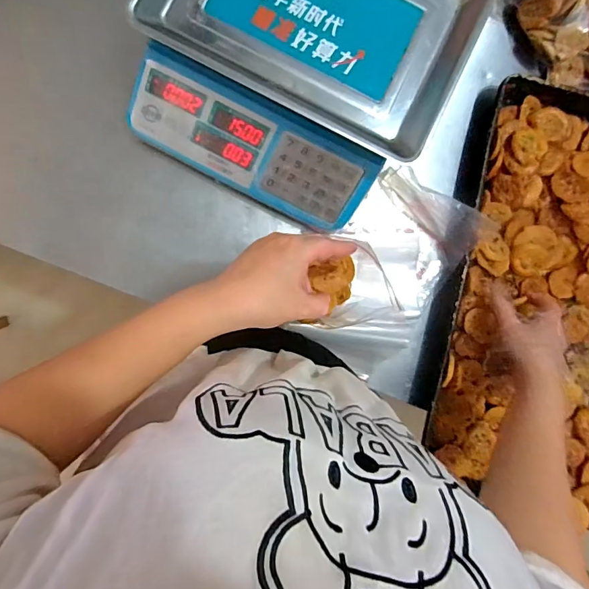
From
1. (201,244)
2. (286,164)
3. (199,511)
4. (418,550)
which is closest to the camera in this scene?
(199,511)

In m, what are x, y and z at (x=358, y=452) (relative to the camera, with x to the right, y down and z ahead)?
(0.035, 0.087, 0.255)

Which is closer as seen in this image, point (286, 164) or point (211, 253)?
point (286, 164)

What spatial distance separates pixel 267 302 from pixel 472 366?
0.404m

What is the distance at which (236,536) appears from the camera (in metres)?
0.192

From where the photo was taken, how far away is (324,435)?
0.250 m

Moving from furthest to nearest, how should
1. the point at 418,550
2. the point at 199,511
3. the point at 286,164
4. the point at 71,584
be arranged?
the point at 286,164 > the point at 418,550 > the point at 199,511 > the point at 71,584

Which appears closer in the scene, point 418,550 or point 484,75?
point 418,550

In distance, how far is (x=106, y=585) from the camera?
16.8 cm

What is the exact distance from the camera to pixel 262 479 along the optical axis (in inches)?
8.32

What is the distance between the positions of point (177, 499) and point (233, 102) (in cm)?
45.5

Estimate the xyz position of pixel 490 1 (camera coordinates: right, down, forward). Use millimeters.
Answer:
(230, -349, 475)

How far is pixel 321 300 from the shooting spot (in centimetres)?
38.7

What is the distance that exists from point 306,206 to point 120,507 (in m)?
0.437

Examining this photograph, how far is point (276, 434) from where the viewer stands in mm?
231

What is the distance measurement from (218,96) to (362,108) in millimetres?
182

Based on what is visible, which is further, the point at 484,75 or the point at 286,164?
the point at 484,75

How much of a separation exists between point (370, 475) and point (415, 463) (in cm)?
3.8

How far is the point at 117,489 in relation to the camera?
20.5 centimetres

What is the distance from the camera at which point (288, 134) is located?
51.4cm

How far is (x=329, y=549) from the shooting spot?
0.679 ft

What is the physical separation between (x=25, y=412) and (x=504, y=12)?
805 millimetres

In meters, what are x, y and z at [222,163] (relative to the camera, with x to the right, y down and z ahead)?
(-0.101, -0.183, 0.551)
